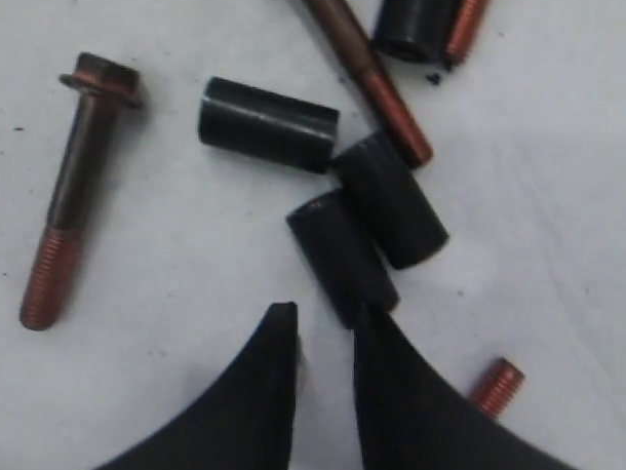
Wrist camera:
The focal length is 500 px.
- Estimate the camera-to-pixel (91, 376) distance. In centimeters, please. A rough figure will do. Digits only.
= 15
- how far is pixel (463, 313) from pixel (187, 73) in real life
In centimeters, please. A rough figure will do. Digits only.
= 11
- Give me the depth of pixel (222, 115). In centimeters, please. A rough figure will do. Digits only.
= 13
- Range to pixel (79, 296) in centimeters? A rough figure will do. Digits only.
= 15
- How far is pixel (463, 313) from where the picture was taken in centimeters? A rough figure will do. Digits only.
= 15
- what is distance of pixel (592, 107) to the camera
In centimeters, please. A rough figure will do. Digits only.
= 15
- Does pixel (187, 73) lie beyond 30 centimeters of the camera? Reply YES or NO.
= NO
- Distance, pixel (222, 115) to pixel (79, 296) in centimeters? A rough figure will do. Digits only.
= 7
